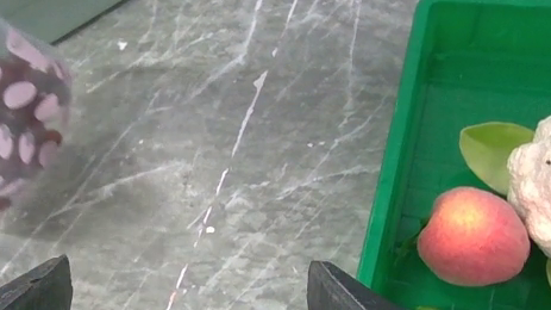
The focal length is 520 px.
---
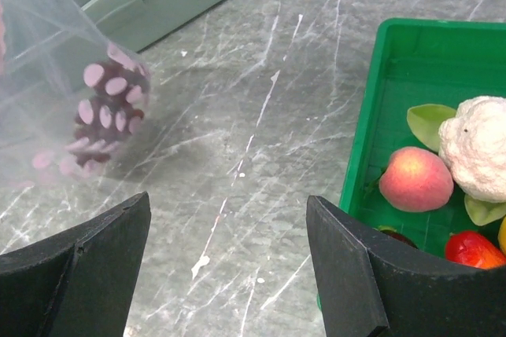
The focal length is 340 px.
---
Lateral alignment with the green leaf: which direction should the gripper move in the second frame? right
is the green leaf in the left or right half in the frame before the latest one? right
